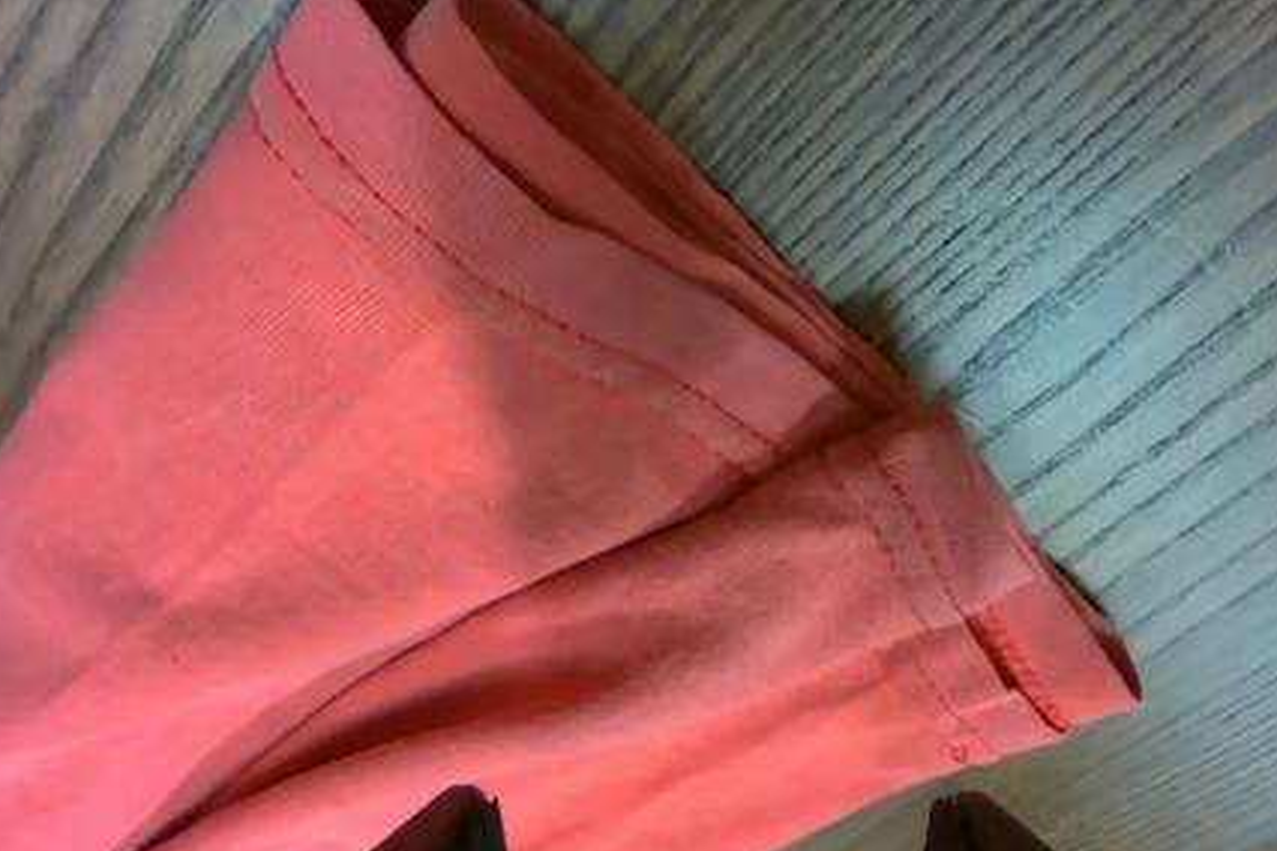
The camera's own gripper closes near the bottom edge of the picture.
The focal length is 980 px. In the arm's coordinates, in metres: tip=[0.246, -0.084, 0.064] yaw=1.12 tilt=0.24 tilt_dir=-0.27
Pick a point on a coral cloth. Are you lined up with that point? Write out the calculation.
Coral cloth: at (469, 501)
Where the gripper would land: (694, 456)
Gap right in the picture ≈ -0.034 m
Gap up in the picture ≈ -0.008 m
Picture right, in the arm's axes = (cos(yaw), sin(yaw)) = (cos(1.12), sin(1.12)) = (0.436, 0.900)
Picture up, in the arm's axes = (-sin(yaw), cos(yaw)) = (-0.900, 0.436)
Move = gap right × picture right + gap up × picture up = -0.034 × (0.436, 0.900) + (-0.008) × (-0.900, 0.436) = (-0.008, -0.034) m
Target = tip + move = (0.246, -0.084) + (-0.008, -0.034) = (0.238, -0.118) m
Length of the move = √((-0.008)² + (-0.034)²) = 0.035 m
Lined up (within 0.02 m)? 0.035 ≥ 0.02, so no
